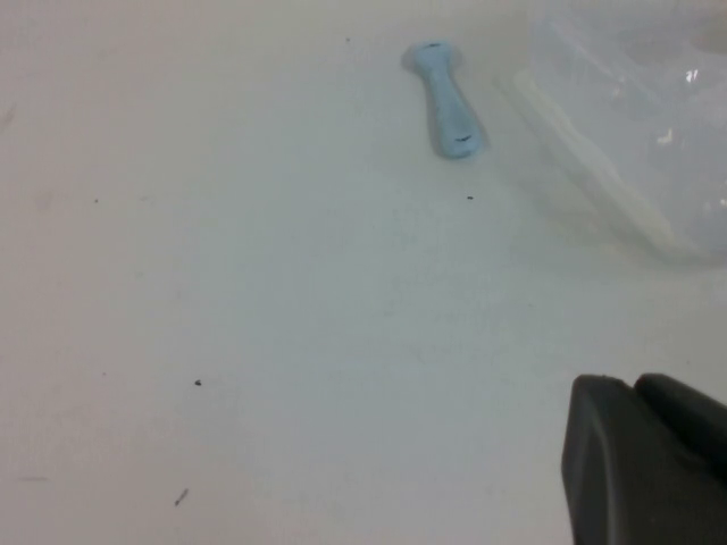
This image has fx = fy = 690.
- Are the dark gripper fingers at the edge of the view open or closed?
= Closed, or nearly so
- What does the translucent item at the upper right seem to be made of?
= Clear plastic
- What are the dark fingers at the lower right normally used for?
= They are used for gripping and picking up objects.
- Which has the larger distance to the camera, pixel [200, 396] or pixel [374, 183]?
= pixel [374, 183]
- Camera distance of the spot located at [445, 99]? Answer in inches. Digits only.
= 16.8
